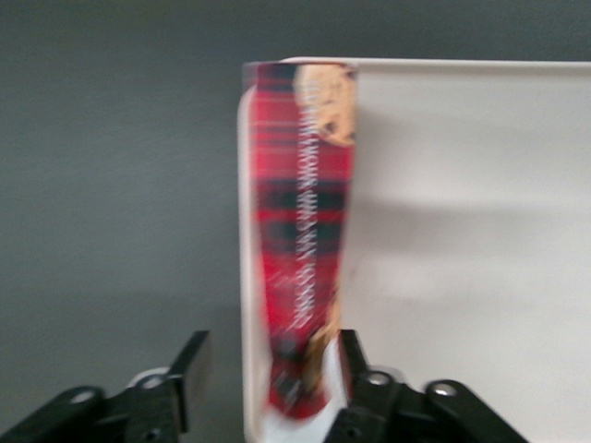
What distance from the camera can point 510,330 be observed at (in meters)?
0.229

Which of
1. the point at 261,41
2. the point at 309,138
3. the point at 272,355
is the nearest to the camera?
the point at 309,138

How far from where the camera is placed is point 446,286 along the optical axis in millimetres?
223

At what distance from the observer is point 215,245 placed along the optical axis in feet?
0.712

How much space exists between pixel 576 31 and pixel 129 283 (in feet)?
0.991

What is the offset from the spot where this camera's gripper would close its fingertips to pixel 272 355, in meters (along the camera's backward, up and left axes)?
(-0.001, -0.007, -0.001)

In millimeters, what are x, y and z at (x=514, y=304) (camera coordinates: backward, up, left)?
(-226, -50, -138)

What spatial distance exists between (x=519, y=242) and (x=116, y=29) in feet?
0.881

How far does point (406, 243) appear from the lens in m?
0.219

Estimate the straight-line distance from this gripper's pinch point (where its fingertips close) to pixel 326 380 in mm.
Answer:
32

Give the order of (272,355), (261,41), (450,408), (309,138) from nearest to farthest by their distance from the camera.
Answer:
(450,408) < (309,138) < (272,355) < (261,41)

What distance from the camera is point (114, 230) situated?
21.4cm

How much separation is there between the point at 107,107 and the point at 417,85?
0.179 meters

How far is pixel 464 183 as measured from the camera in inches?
8.46

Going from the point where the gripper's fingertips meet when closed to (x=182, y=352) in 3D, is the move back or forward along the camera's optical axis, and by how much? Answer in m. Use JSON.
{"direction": "back", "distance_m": 0.029}

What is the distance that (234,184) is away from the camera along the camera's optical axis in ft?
0.697

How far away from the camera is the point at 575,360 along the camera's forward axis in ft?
0.766

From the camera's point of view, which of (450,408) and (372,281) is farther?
(372,281)

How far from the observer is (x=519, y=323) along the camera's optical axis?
228 mm

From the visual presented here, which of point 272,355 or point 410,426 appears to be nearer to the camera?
point 410,426

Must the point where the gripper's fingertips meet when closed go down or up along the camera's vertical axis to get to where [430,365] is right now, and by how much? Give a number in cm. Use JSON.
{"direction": "down", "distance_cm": 3.8}

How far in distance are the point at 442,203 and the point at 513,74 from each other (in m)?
0.084

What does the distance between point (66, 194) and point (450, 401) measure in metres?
0.221

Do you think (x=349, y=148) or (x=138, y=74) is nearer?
(x=349, y=148)

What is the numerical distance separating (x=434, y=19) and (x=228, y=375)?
247 mm

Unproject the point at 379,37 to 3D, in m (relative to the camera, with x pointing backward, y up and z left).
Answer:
(-0.204, 0.108, -0.047)

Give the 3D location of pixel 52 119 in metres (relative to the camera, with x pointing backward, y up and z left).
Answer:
(-0.205, 0.061, 0.141)
